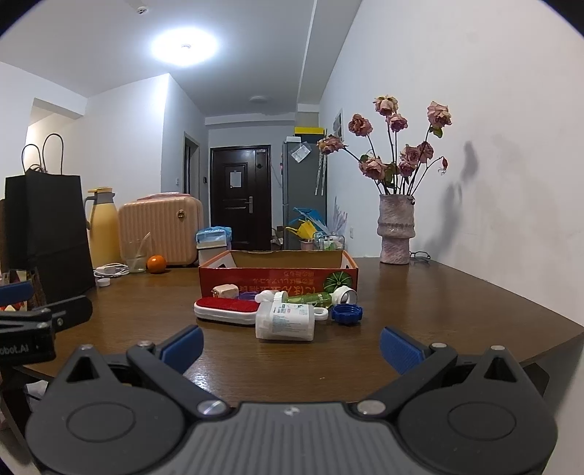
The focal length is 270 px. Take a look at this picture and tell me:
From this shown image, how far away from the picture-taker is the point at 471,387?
2.18 inches

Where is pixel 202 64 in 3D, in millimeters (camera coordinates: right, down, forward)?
(-1079, -2360, 2452)

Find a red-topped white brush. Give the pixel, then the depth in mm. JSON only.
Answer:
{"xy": [225, 310], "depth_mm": 432}

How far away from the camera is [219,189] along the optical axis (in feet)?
16.23

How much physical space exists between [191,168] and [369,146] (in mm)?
3369

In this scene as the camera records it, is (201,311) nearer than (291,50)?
Yes

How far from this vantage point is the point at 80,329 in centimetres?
37.3

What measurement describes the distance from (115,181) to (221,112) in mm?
2445

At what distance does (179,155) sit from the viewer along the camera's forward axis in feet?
10.89

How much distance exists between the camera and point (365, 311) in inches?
19.27

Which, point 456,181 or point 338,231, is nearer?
point 456,181

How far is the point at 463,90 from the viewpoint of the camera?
63.0cm

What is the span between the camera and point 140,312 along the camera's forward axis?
1.541 ft

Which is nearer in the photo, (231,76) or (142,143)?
(142,143)

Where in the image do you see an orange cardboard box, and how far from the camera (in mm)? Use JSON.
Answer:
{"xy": [277, 276], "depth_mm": 526}

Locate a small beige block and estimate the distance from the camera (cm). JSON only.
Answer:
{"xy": [225, 291], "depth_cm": 49.6}

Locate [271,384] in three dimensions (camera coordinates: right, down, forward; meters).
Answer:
(-0.024, 0.134, 0.281)

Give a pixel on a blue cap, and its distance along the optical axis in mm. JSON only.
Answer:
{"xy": [347, 314], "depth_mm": 427}

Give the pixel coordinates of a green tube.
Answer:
[310, 299]

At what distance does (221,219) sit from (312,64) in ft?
11.01

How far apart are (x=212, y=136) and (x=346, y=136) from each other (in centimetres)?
346.8

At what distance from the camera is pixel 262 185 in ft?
16.39
